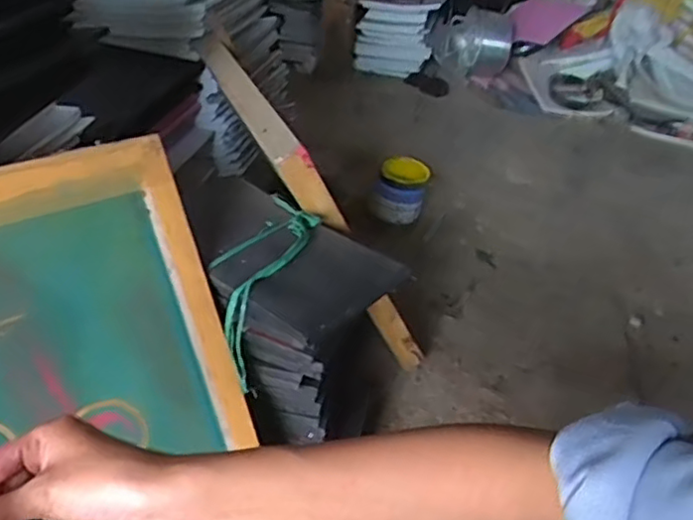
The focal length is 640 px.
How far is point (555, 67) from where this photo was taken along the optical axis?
8.125 ft

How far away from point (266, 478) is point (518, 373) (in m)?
0.78

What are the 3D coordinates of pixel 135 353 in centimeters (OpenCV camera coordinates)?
(-20.2, 9.0, 61.0)

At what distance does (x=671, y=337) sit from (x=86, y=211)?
3.639 feet

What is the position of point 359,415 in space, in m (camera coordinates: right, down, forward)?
(0.020, 0.227, 0.932)

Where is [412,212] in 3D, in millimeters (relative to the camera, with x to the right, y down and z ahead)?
(139, -99, 1342)

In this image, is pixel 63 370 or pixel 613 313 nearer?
pixel 63 370

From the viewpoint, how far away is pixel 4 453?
334 millimetres

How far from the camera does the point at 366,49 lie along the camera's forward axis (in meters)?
2.10

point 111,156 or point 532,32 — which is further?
point 532,32

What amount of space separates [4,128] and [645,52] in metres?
2.27

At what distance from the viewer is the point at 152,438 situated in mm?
611

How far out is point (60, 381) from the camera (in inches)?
22.27

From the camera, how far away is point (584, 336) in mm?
1188

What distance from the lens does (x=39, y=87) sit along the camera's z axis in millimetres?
746

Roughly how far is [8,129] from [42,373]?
363 millimetres

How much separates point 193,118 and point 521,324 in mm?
686

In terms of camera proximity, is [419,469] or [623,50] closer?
[419,469]

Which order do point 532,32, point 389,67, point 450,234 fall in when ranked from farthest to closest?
point 532,32, point 389,67, point 450,234

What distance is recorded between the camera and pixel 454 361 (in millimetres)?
1066

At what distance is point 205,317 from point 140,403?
0.337ft

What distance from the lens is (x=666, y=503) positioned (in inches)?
11.01

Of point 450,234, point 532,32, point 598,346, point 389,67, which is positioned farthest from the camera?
point 532,32
